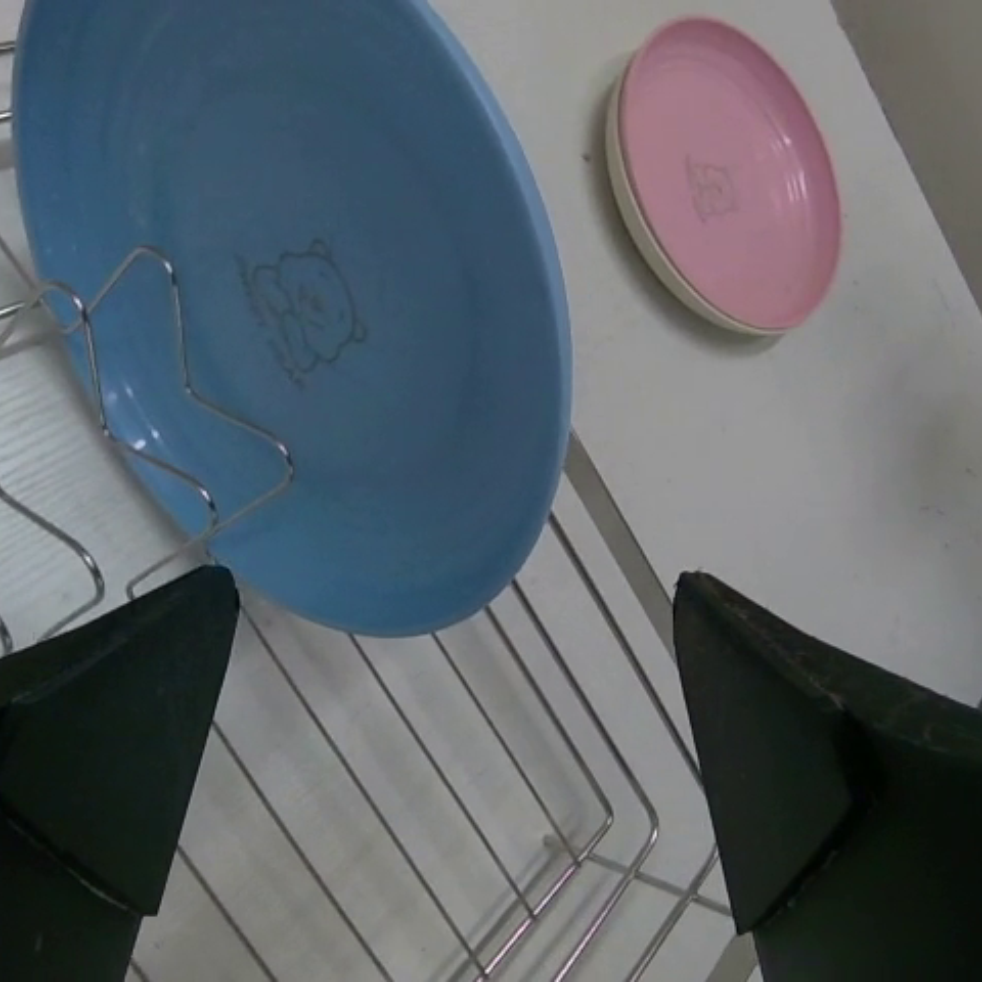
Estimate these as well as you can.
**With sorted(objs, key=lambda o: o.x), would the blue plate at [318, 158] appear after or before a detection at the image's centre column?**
before

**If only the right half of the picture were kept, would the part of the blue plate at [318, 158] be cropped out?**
yes

